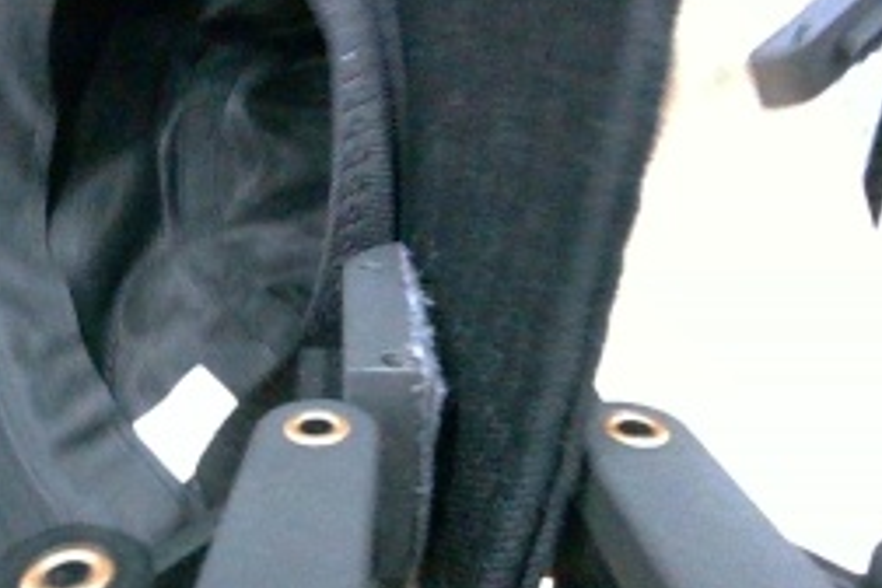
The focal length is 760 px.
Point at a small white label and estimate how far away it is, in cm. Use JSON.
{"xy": [176, 428], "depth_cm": 22.7}
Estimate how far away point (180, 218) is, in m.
0.24
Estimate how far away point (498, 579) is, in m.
0.08
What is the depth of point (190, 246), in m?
0.24
